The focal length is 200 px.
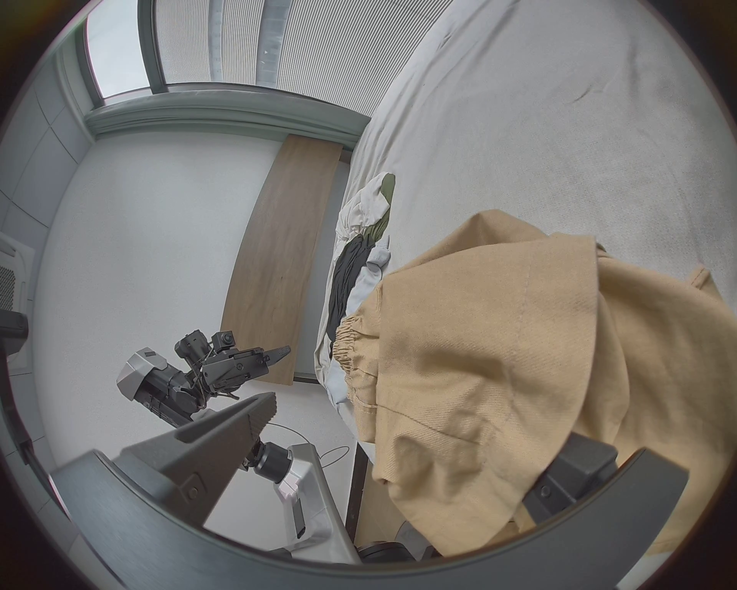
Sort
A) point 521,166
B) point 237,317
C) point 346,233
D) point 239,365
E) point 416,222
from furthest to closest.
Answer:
point 237,317, point 346,233, point 416,222, point 239,365, point 521,166

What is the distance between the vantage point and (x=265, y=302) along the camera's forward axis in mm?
900

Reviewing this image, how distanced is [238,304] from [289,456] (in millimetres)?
746

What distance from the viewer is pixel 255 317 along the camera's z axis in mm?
875

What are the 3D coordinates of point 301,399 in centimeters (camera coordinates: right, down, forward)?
(-35.7, 55.2, 95.6)

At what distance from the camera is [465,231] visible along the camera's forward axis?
128mm

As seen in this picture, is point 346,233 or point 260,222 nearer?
point 346,233

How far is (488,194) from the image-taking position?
182 mm

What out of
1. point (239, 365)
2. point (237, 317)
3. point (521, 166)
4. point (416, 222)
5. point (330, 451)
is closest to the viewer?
point (521, 166)

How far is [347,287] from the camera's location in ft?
1.68

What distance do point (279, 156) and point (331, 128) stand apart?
0.37m

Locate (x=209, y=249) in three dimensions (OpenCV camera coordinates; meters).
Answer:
(-0.848, -0.249, 0.873)

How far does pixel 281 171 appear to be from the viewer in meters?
1.02

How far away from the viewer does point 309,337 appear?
0.96 meters

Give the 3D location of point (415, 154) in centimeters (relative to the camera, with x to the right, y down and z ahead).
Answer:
(9.7, -28.7, 35.0)

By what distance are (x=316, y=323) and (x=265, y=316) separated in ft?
0.84

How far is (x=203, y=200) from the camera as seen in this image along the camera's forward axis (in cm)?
88.5

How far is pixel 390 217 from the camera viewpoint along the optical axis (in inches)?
16.55

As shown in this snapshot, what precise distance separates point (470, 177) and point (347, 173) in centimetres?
124.0

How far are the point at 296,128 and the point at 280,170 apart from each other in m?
0.32

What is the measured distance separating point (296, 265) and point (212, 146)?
1106 mm

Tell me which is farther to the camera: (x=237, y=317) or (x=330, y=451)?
(x=330, y=451)

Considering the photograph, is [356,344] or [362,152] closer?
[356,344]
